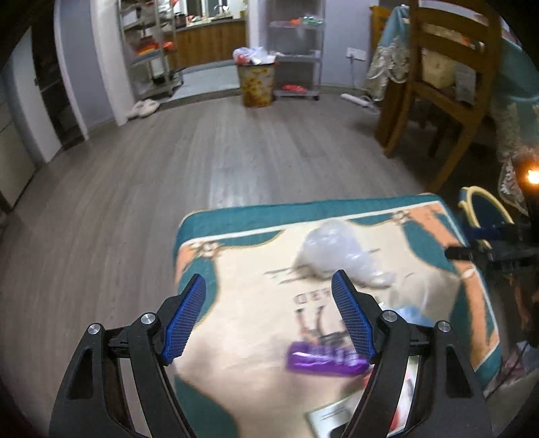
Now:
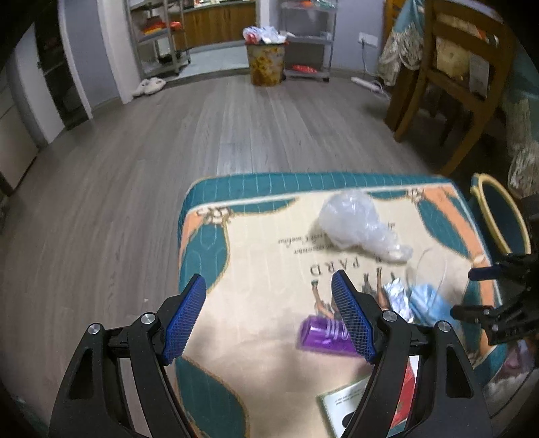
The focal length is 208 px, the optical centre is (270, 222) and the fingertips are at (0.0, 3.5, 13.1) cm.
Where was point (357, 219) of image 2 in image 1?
[338, 251]
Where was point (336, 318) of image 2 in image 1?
[320, 343]
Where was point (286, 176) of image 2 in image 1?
[273, 207]
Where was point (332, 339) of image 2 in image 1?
[316, 362]
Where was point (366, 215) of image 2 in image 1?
[347, 246]
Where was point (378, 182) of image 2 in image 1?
[362, 208]
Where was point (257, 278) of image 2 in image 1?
[245, 307]
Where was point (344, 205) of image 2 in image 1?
[325, 239]
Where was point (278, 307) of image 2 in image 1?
[265, 333]
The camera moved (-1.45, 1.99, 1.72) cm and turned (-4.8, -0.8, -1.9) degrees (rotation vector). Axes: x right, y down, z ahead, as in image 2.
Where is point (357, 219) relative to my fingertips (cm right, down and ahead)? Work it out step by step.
Same point in image 1: (338, 251)
Lens distortion: too large to triangulate
Depth by eye ≈ 21.3 cm
Right of the camera ≈ 9.6 cm
Down from the camera ≈ -0.3 cm
Offset = (right, down, depth) − fingertips = (9.6, -0.3, 21.3) − (0.0, 3.5, 13.1) = (9.6, -3.8, 8.2) cm
Would the fingertips close on that exact spot? no
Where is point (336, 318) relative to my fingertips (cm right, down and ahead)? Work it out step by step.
Same point in image 1: (320, 343)
Lens distortion: significant, but it mostly cancels in the depth
With the camera's turn undone = (320, 343) rotated by (4.8, 0.8, 1.9) degrees = (317, 323)
Shift in x = 317 − 336 = -19 px
Pixels from centre = 317 − 270 = 47 px
Depth = (focal length × move right − pixels from centre × move ahead) ÷ shift = (208 × (-1.45) − 47 × 1.72) ÷ (-19) = (-301.6 − 80.84) ÷ (-19) = -382.44 ÷ (-19) = 20.1 cm
Right of the camera ≈ 7.3 cm
Down from the camera ≈ 10.4 cm
Offset = (right, down, depth) − fingertips = (7.3, 10.4, 20.1) − (0.0, 3.5, 13.1) = (7.3, 6.9, 7.0) cm
Would the fingertips close on that exact spot? no
